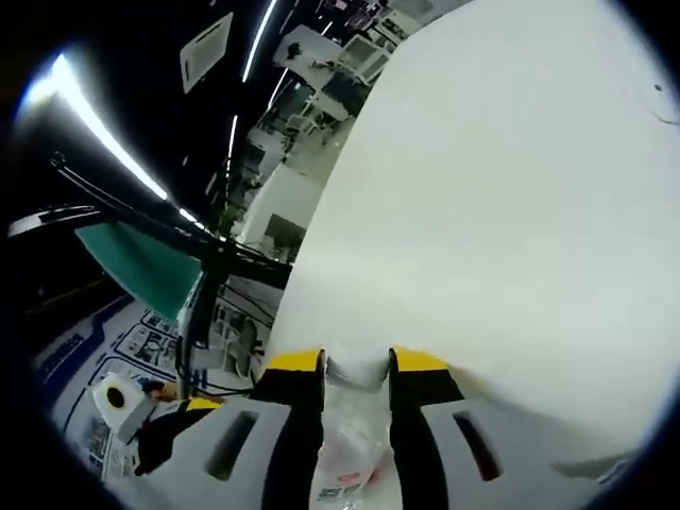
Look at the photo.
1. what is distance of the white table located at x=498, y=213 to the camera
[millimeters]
115 millimeters
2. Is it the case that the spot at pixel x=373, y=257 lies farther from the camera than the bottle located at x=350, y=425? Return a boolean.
True
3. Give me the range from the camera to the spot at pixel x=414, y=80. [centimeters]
28.3 centimeters
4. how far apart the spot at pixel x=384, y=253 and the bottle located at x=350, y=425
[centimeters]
15.1 centimeters
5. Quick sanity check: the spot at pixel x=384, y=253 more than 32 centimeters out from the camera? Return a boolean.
False
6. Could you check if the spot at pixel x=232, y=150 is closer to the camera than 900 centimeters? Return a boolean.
True
